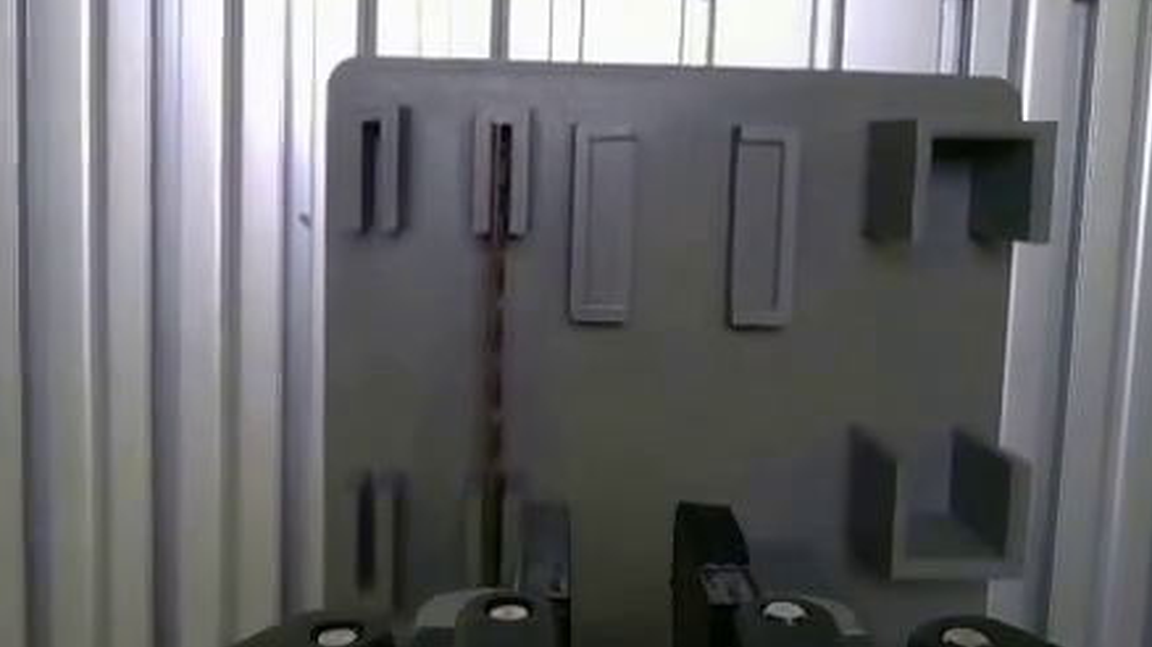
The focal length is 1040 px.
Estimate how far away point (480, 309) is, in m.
0.31
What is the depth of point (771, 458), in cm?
31.6
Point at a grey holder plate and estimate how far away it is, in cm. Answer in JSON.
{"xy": [764, 259], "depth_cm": 30.5}
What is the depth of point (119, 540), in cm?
32.1
